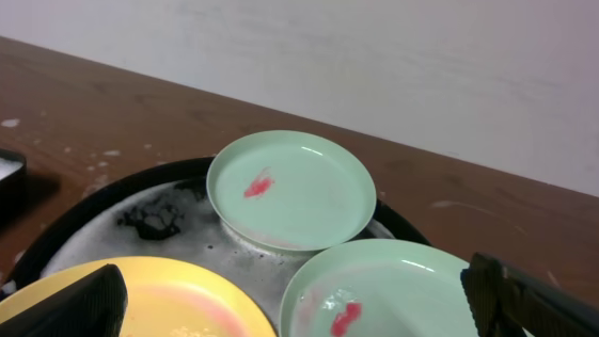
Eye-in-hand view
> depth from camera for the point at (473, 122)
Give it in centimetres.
57.2 centimetres
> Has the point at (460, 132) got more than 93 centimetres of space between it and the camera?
Nope
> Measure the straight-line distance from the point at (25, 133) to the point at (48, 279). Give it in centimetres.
27.0 centimetres
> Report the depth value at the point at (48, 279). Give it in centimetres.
24.8 centimetres
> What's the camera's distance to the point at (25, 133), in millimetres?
422 millimetres
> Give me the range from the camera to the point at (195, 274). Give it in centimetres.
28.3 centimetres
